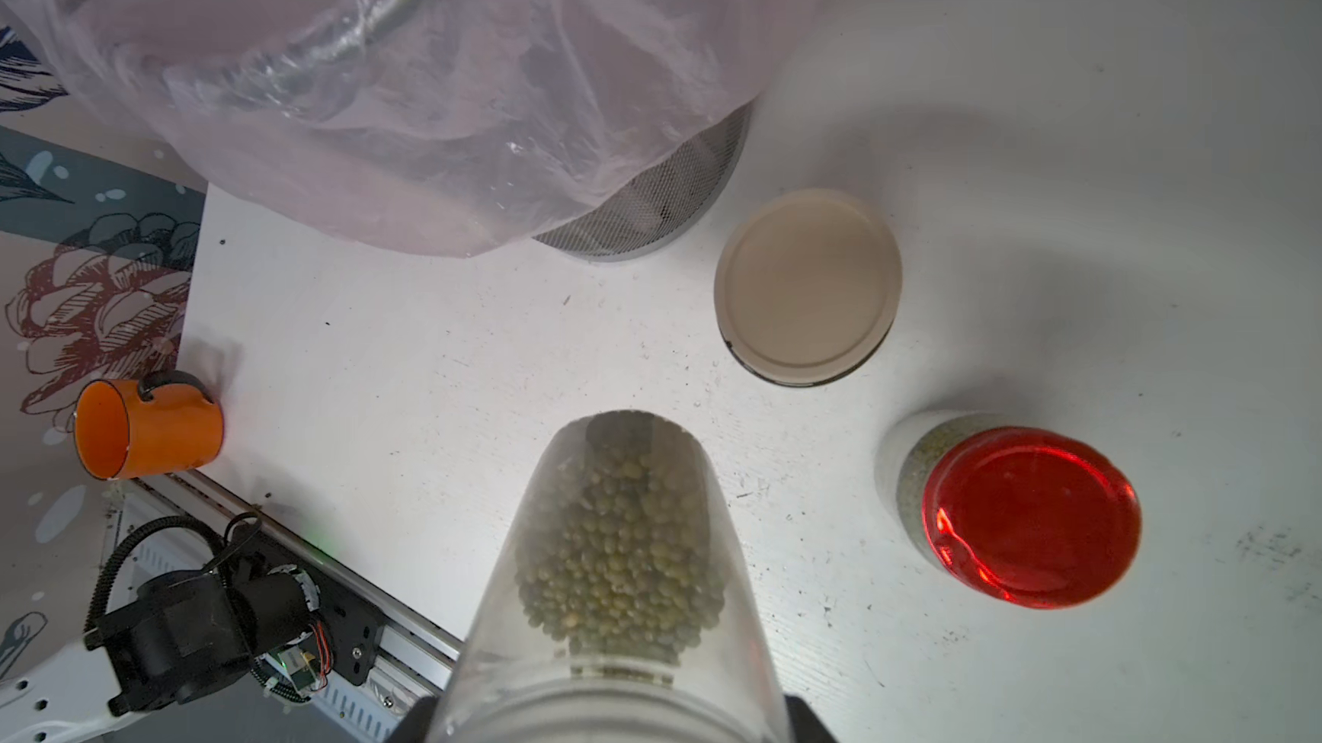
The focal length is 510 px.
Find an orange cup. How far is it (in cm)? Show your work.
Position in the image: (147, 430)
Endpoints: (143, 380), (155, 475)
Apparent size = √((155 − 143)² + (475 − 380)²) = 96 px
Physical size ≈ 8.5 cm
Distance = focal length × physical size ÷ apparent size = 510 × 8.5 ÷ 96 = 45.2 cm
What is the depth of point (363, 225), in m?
0.193
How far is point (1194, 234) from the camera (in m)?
0.269
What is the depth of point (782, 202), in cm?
23.2
